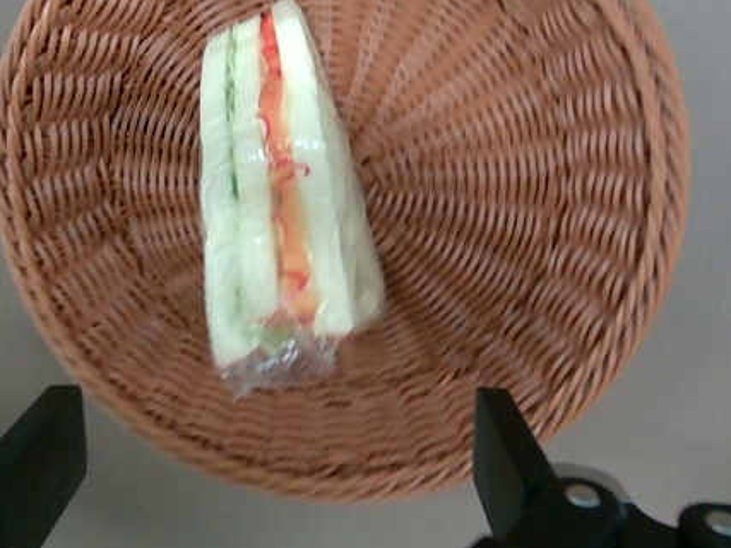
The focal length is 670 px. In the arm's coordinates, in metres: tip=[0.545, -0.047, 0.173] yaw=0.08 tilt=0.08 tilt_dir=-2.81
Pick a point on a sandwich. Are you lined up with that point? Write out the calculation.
Sandwich: at (281, 202)
Going straight down, the gripper lands at: (307, 319)
Error right in the image ≈ -0.011 m
Error up in the image ≈ 0.033 m
Image right, in the arm's axes = (cos(yaw), sin(yaw)) = (cos(0.08), sin(0.08)) = (0.997, 0.080)
Image up, in the arm's axes = (-sin(yaw), cos(yaw)) = (-0.080, 0.997)
Move = error right × image right + error up × image up = -0.011 × (0.997, 0.080) + 0.033 × (-0.080, 0.997) = (-0.014, 0.032) m
New position = tip + move = (0.545, -0.047) + (-0.014, 0.032) = (0.531, -0.015) m
Distance to move = √((-0.014)² + 0.032²) = 0.035 m
Lined up (within 0.02 m)? 0.035 ≥ 0.02, so no
